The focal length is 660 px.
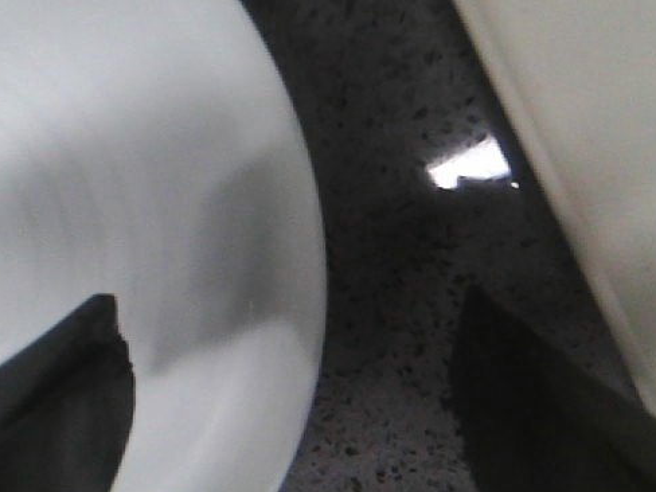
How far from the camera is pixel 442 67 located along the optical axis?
0.412 feet

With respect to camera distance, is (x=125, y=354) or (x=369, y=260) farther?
(x=369, y=260)

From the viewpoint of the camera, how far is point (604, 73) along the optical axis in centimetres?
12.2

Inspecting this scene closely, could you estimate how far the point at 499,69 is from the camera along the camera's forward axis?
0.405 feet

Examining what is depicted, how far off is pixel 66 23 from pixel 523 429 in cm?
11.0

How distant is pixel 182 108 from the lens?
130mm

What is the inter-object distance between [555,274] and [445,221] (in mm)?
24

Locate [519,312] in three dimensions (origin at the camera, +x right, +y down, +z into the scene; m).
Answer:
(0.038, 0.013, 0.136)

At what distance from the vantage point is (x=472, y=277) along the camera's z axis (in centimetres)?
13.5

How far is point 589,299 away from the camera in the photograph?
13.4 cm

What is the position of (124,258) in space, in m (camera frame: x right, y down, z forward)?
(-0.043, 0.003, 0.138)

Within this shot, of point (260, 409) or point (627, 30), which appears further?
point (260, 409)

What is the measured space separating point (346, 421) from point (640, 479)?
80 millimetres

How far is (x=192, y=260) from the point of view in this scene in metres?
0.138

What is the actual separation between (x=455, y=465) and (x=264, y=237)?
63 millimetres

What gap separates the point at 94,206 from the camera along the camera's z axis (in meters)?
0.136

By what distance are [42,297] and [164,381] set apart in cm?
3.2

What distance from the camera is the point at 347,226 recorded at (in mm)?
134

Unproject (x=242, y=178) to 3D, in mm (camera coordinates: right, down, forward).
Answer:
(-17, -14, 133)

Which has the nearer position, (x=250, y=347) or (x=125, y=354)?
(x=125, y=354)

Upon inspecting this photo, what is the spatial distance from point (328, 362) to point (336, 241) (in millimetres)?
26
